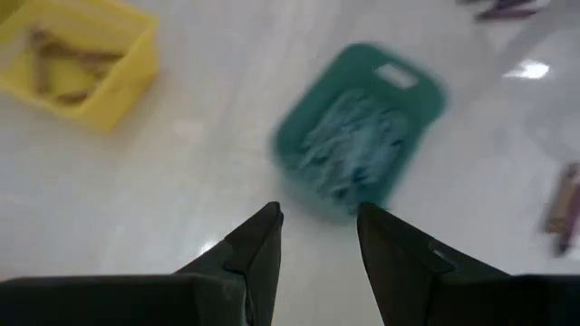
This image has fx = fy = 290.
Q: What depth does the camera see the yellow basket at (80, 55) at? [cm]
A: 30.4 centimeters
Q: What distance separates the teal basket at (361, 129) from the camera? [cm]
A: 29.1 centimeters
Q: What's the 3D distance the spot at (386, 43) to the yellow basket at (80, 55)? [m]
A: 0.344 meters
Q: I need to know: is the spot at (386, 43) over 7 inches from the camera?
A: Yes
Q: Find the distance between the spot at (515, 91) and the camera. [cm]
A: 34.5 centimeters
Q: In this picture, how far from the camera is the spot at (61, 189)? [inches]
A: 9.8 inches
